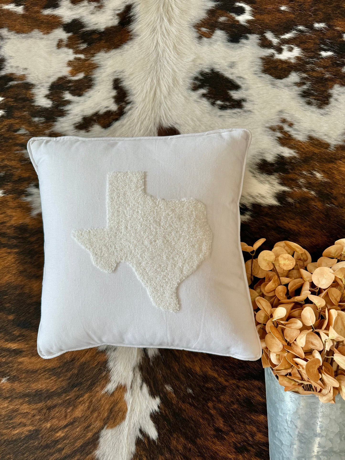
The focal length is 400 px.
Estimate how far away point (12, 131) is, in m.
0.798
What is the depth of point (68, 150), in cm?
70.7
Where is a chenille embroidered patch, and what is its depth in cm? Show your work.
Position in the image: (149, 237)
Opposite edges: (106, 204), (193, 270)
Apparent span = √((193 − 106)² + (270 − 204)²) = 109 px
Physical span ≈ 18.2 cm
Distance from the camera = focal length × physical span / apparent span = 400 × 18.2 / 109 = 66.8 cm
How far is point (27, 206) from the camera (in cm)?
80.4
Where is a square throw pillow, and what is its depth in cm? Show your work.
Position in the image: (143, 243)
Opposite edges: (99, 138), (193, 350)
Apparent span = √((193 − 99)² + (350 − 138)²) = 232 px
Physical span ≈ 39.1 cm
Distance from the camera = focal length × physical span / apparent span = 400 × 39.1 / 232 = 67.4 cm
